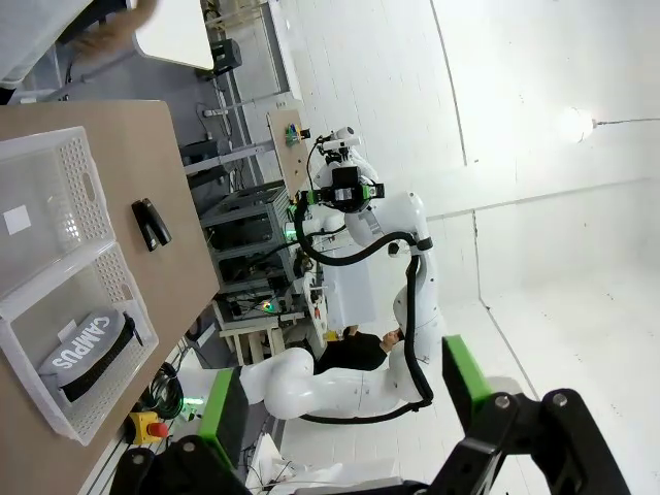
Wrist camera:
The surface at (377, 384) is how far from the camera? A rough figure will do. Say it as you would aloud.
Ninety-three centimetres.

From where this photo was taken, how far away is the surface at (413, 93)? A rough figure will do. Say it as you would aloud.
Three hundred sixty-five centimetres.

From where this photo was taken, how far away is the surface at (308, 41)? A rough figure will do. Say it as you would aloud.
Three hundred fifty-two centimetres.

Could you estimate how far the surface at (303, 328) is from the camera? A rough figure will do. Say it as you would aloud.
Three hundred seven centimetres.

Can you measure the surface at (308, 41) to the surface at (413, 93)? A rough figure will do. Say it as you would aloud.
One hundred twenty-three centimetres.

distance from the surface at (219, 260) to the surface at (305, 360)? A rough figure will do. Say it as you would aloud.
One hundred eighty-nine centimetres.

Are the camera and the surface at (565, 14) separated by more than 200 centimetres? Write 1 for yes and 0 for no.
1

